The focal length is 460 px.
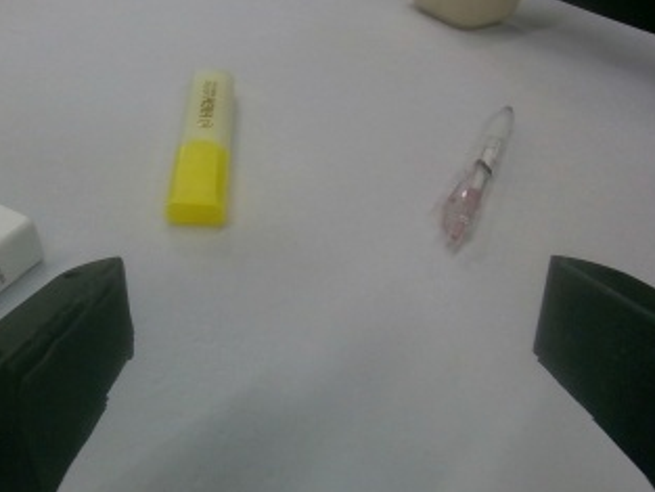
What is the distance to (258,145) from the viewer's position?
23.3 cm

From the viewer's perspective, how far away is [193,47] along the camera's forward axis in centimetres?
30.0

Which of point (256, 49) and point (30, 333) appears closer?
point (30, 333)

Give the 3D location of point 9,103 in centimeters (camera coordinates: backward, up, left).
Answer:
(-22.1, 7.4, 16.5)

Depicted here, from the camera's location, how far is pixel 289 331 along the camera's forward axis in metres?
0.16

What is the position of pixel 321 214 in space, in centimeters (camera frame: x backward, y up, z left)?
(-20.4, 1.4, 0.3)

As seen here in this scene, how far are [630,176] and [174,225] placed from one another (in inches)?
10.14

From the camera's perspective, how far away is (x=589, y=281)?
81 millimetres

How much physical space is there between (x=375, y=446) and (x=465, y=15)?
38.5 cm

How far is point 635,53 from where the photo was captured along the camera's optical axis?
0.44 m

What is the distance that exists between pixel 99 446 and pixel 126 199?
10.4cm

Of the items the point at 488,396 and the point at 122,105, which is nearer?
the point at 488,396

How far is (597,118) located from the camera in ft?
1.07

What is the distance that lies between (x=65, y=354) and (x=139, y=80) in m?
0.24

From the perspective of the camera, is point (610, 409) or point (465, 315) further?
point (465, 315)

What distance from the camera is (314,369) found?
0.15 m

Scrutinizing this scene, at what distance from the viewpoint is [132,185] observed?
19.5 cm

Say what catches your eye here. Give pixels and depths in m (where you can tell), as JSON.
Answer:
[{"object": "clear pen", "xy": [476, 179]}, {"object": "yellow highlighter", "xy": [201, 147], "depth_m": 0.200}]
